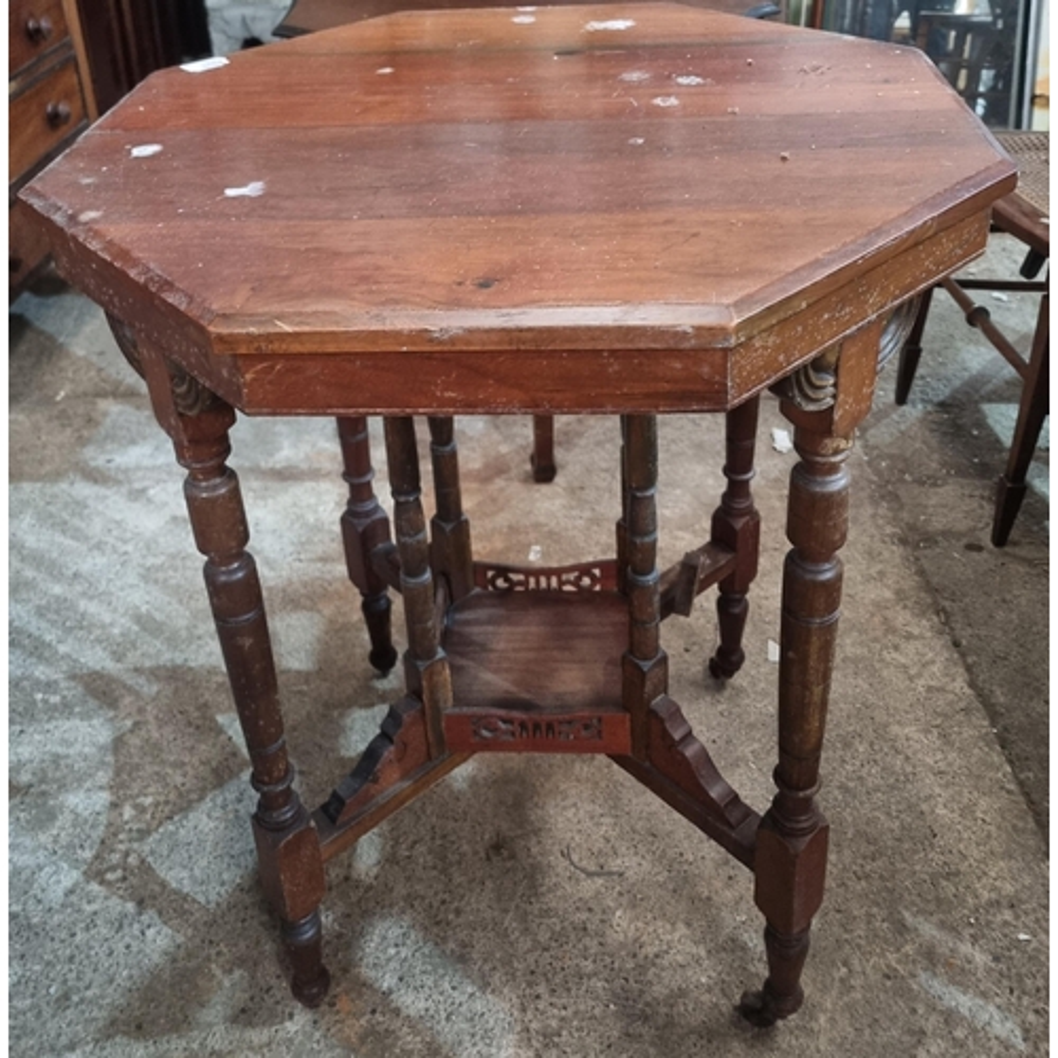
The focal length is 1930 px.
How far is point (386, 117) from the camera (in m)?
1.725
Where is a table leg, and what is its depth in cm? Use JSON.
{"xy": [800, 712], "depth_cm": 164.5}
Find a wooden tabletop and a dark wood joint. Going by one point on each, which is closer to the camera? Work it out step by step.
Wooden tabletop: at (515, 183), depth ≈ 154.8 cm
Dark wood joint: at (790, 874), depth ≈ 171.0 cm
Compare the depths: 154.8 < 171.0
Closer: wooden tabletop
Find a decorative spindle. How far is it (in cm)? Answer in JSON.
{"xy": [644, 576], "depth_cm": 177.2}
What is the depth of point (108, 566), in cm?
249.4
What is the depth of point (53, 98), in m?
3.118
